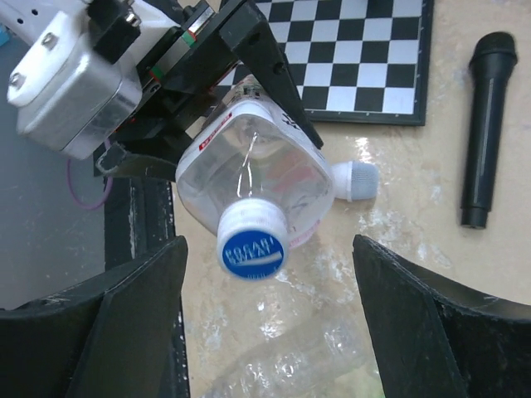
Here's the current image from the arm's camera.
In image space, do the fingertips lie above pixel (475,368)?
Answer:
yes
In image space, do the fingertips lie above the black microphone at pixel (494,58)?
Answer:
no
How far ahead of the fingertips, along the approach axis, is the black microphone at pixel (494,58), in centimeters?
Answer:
28.1 cm
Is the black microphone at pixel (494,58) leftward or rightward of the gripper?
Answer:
right
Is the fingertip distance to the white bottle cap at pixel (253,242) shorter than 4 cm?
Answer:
yes
